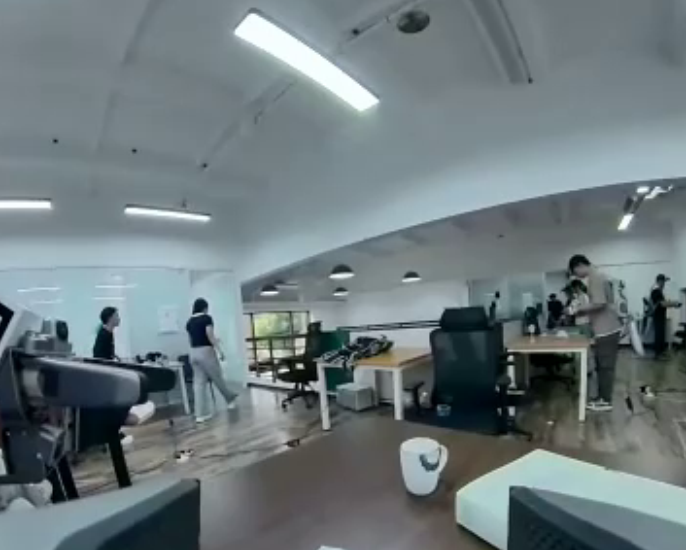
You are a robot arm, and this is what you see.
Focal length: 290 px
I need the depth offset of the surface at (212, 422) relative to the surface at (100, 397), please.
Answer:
Around 3.2 m deeper.
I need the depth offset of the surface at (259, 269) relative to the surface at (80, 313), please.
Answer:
Around 1.8 m deeper.
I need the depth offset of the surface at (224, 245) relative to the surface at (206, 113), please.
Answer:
Around 2.5 m deeper.
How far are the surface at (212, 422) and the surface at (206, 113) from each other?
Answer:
Around 3.8 m.
